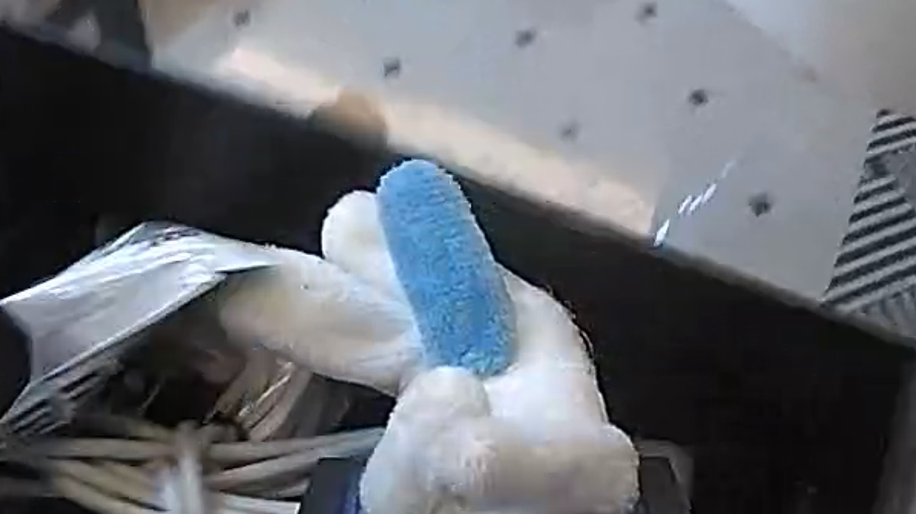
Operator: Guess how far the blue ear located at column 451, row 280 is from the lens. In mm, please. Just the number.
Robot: 123
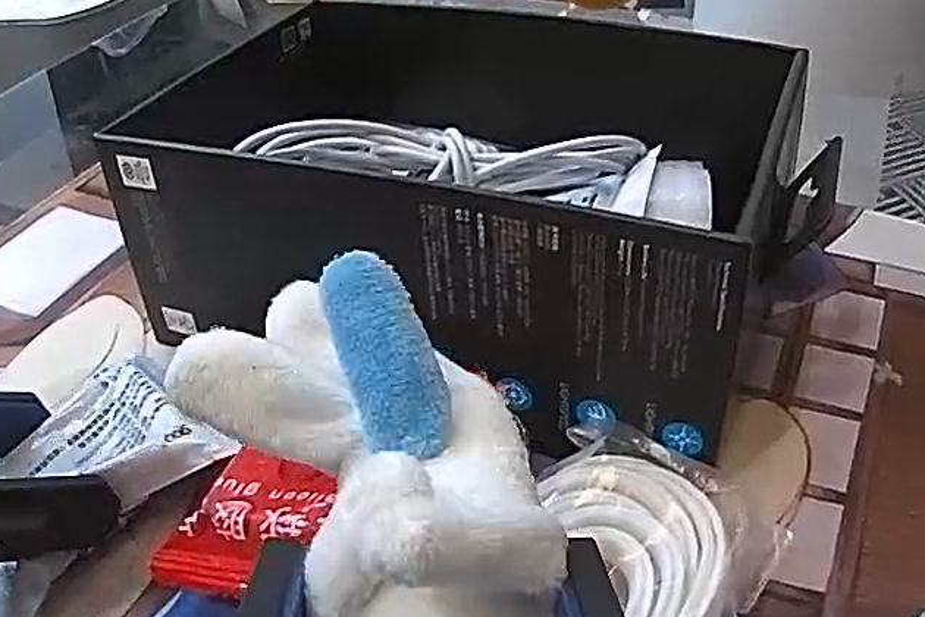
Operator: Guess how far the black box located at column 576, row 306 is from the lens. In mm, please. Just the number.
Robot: 194
